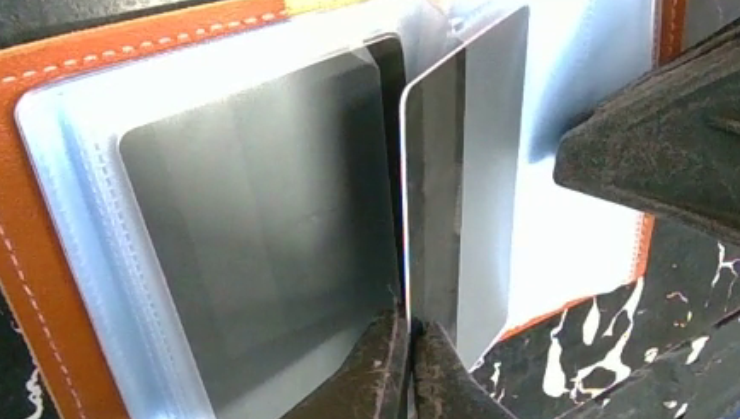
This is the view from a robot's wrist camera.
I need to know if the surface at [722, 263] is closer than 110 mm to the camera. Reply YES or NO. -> NO
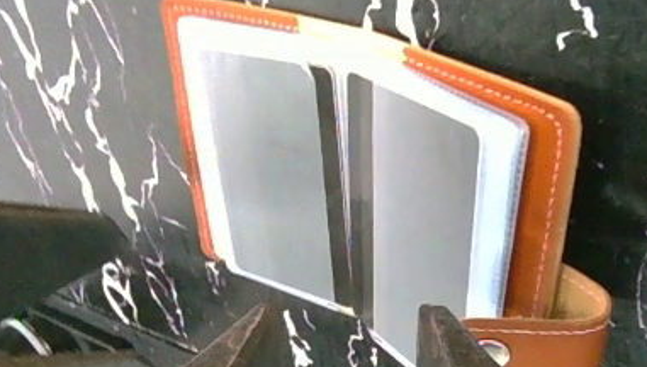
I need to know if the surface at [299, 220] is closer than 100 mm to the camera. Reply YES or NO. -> NO
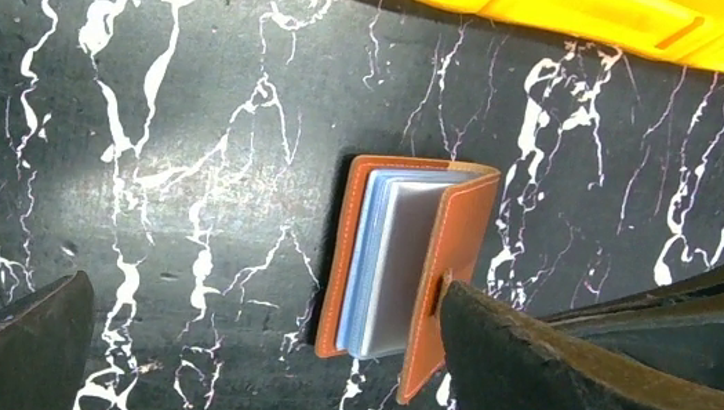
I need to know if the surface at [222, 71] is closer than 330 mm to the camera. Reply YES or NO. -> YES
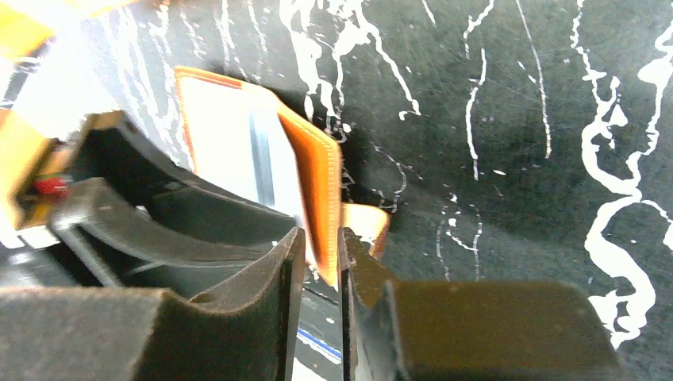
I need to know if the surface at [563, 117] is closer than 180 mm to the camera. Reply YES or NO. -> YES
